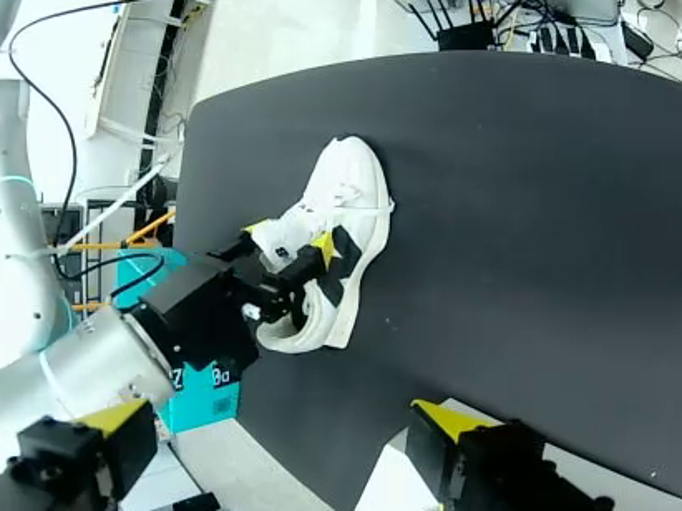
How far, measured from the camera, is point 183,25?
8.819 ft

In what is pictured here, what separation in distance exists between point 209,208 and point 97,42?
9.855ft

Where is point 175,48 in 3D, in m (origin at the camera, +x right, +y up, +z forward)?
(-1.539, 2.135, 2.780)

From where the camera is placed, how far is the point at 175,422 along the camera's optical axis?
0.556 m

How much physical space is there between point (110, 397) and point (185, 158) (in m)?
0.770

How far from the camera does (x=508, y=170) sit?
33.8cm

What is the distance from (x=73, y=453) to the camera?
0.157ft

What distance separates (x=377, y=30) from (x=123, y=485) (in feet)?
5.535

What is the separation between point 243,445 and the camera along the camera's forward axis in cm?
200.9

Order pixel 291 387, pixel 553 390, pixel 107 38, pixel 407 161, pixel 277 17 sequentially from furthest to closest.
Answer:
pixel 107 38, pixel 277 17, pixel 291 387, pixel 407 161, pixel 553 390

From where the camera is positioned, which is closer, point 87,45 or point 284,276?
point 284,276

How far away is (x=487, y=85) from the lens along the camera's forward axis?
34.4 centimetres

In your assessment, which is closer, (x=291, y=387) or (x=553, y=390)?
(x=553, y=390)

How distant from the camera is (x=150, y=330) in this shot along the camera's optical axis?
0.758 ft

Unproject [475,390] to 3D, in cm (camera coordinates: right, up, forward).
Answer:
(15.9, -14.8, 35.8)

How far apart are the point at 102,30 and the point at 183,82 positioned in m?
1.042

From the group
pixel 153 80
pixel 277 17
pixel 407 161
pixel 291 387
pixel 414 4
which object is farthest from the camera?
pixel 153 80

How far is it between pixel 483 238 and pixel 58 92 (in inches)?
132.73

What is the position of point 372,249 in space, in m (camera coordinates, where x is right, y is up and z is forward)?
(0.040, 0.008, 0.436)

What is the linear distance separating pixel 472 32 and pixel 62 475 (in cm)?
126.8

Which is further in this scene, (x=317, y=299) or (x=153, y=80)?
(x=153, y=80)

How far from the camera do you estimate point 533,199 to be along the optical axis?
1.057ft

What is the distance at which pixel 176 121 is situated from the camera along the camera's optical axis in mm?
2647
